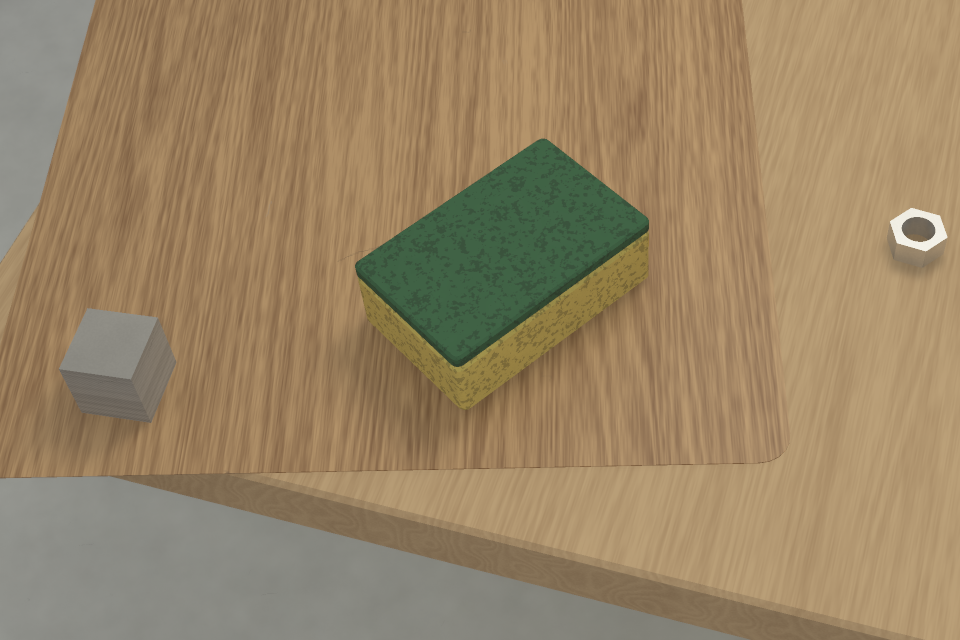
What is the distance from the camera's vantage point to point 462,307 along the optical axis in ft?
1.783

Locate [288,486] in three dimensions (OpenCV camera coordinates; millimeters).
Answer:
(-69, 60, 546)

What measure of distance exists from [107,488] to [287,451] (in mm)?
865

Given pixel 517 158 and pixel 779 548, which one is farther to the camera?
pixel 517 158

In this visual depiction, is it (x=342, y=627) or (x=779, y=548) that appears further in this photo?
(x=342, y=627)

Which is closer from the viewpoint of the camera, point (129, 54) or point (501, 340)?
point (501, 340)

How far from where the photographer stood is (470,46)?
0.677 m

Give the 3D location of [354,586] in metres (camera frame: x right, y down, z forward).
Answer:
(-0.107, 0.227, 1.287)

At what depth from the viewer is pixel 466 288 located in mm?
549

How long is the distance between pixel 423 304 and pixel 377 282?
0.021 m

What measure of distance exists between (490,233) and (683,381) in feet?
0.295

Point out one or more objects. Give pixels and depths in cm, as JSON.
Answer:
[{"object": "sponge", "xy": [504, 271], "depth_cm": 55.2}]

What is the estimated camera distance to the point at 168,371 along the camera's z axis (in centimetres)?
57.6

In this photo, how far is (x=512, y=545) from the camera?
0.524m

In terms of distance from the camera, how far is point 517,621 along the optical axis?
1254 mm

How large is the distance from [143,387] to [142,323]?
24mm

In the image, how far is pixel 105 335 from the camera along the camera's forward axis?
21.93 inches

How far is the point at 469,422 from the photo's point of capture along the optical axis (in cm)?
55.4
